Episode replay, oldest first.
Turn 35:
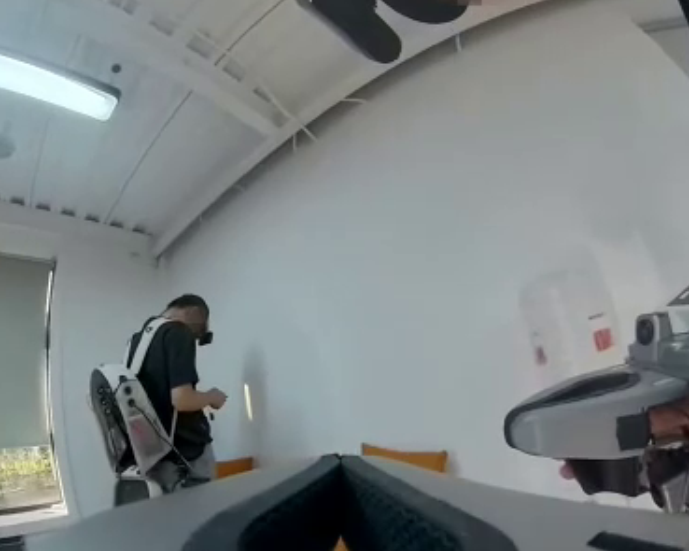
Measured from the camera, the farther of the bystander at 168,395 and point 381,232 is point 381,232.
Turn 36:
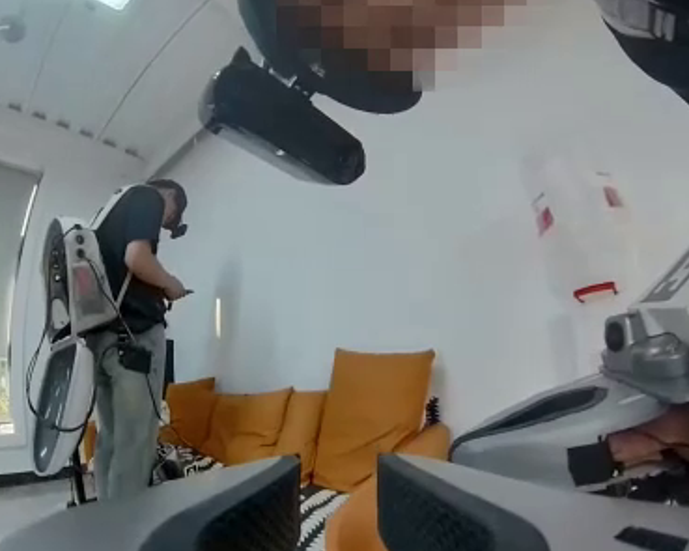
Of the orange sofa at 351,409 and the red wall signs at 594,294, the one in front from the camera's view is the red wall signs.
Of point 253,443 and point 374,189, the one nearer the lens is point 253,443.
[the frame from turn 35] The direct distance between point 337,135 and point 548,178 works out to 1.24 m.
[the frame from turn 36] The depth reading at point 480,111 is 1.12 m.
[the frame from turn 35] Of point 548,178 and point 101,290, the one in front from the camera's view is point 548,178.
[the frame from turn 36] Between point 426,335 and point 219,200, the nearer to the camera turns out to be point 426,335.
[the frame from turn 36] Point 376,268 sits 1.17 m from the camera.
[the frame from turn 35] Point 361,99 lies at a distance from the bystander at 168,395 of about 1.92 m.
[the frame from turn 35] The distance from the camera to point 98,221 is 2.24 m.
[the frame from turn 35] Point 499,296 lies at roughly 1.06 m from the camera.
